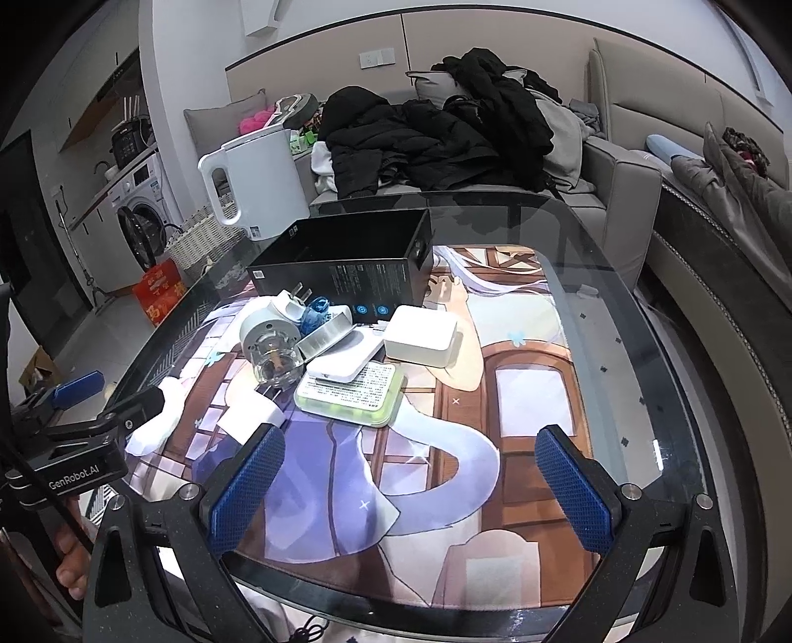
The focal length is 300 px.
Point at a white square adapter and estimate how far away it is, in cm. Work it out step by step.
Position in the image: (421, 334)
Edge pixels: (417, 364), (428, 308)
Span in the image = √((428 - 417)² + (364 - 308)²) = 57 px
True span ≈ 5.0 cm
Depth = focal length × true span / span in the image = 300 × 5.0 / 57 = 26.3 cm
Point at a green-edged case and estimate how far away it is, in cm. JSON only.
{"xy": [352, 391], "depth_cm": 21.8}
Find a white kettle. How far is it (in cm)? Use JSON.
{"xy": [258, 178], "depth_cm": 45.5}
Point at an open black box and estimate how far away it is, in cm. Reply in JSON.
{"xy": [347, 262], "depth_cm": 24.9}
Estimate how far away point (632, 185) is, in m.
0.615
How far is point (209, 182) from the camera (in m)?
0.418
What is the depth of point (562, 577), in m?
0.120
